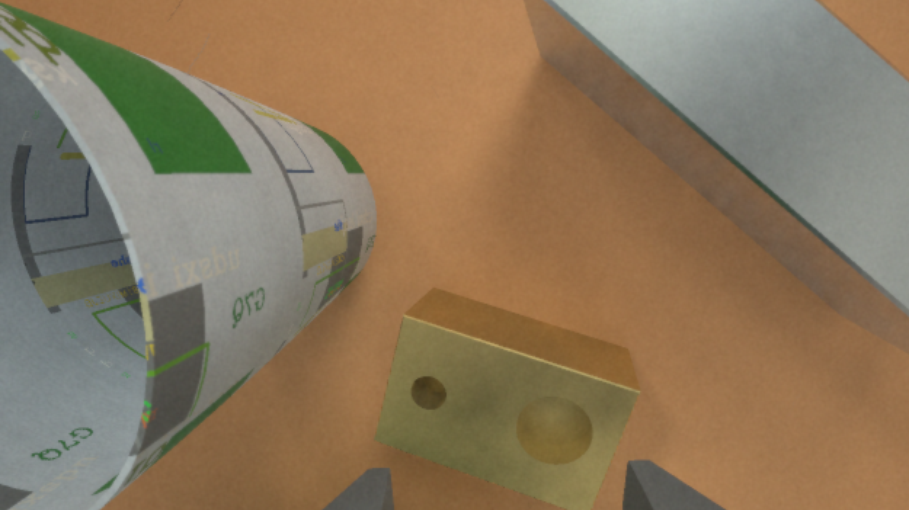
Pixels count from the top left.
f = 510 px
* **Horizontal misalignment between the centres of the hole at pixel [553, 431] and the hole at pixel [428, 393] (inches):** 1.6
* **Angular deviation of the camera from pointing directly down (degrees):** 16
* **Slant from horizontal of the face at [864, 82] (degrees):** 0
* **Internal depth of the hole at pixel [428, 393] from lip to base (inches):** 0.5
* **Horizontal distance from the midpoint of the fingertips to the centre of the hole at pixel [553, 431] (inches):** 0.5
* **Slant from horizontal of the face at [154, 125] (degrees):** 86
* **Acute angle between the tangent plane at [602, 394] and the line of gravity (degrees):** 90
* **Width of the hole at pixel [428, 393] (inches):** 0.5
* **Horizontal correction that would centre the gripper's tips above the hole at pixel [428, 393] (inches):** 1.3
